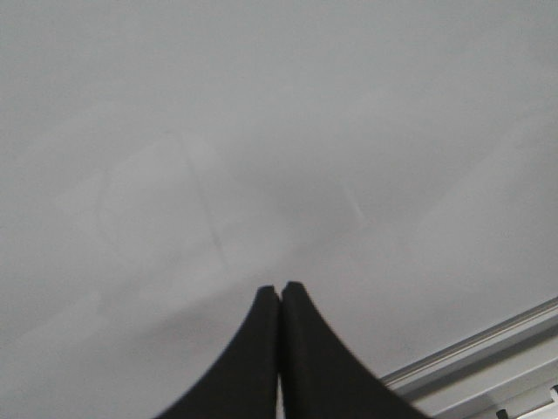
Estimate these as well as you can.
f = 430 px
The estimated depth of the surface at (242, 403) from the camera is 6.5 cm.
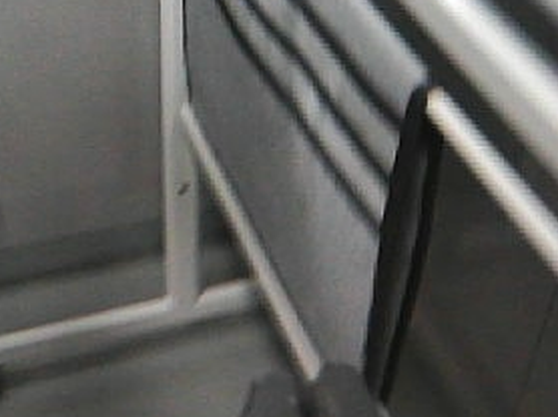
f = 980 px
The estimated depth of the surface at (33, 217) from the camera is 101.7 cm.
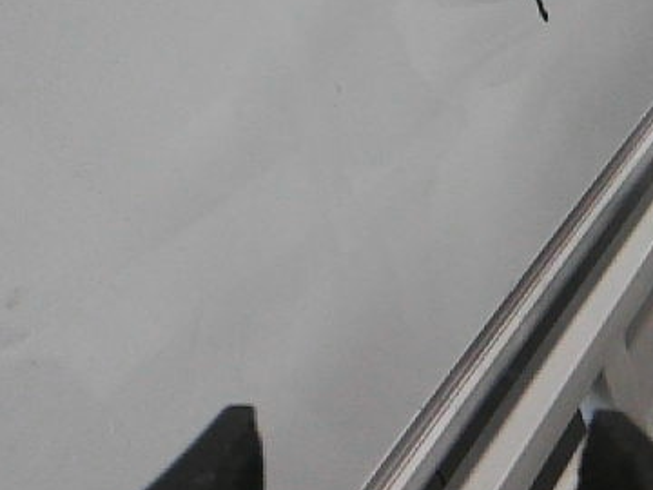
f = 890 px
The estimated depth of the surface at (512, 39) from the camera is 29.3 cm.
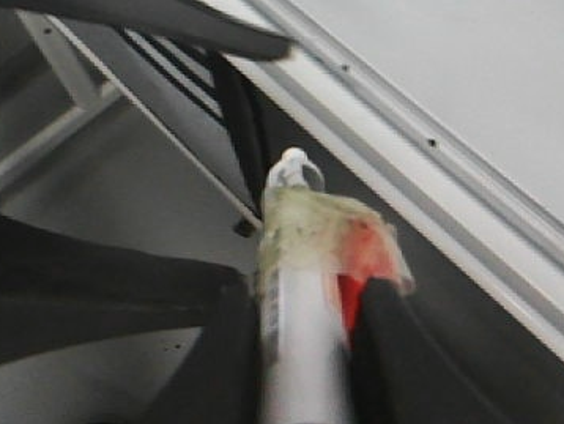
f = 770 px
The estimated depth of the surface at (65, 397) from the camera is 105.9 cm.
